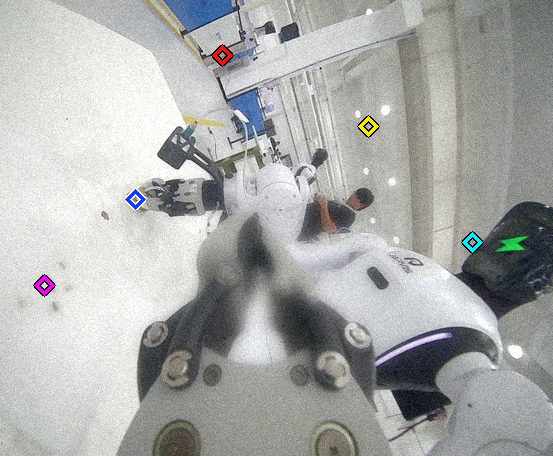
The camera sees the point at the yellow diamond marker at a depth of 472.5 cm.
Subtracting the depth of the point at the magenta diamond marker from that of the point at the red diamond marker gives 410.5 cm.
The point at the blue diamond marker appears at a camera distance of 37.3 cm.
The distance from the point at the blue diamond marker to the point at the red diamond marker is 545.1 cm.
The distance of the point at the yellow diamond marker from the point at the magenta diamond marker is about 584.2 cm.
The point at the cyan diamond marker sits 334.6 cm from the camera.
